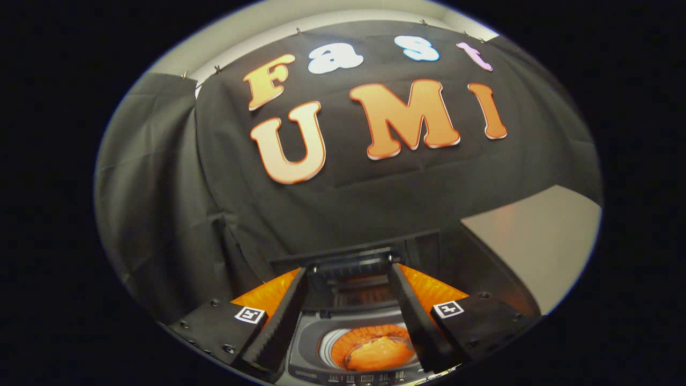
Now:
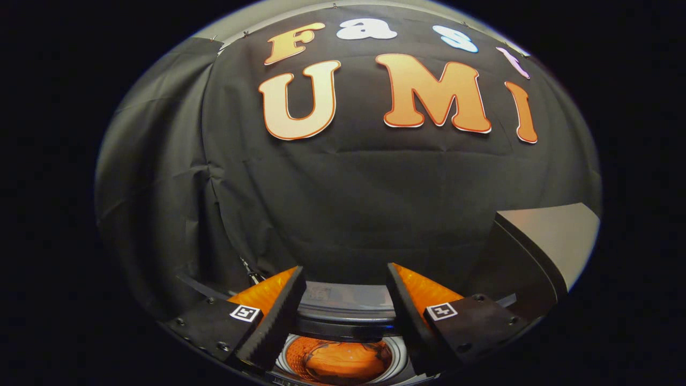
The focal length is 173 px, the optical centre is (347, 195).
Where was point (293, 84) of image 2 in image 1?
[283, 130]
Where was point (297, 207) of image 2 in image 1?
[310, 237]
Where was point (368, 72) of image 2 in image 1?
[345, 108]
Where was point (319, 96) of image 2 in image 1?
[309, 140]
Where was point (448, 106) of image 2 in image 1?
[419, 128]
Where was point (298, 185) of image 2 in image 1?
[307, 218]
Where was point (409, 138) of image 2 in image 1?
[391, 165]
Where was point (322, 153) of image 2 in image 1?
[322, 190]
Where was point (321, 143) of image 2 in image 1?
[319, 181]
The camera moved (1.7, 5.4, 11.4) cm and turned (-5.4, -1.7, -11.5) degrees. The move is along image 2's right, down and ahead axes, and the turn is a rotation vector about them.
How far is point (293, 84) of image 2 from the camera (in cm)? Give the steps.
In image 1: (283, 130)
Lens distortion: too large to triangulate
Depth by eye ≈ 46.8 cm
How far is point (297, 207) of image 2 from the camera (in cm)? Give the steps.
In image 1: (310, 237)
Lens distortion: too large to triangulate
Depth by eye ≈ 62.1 cm
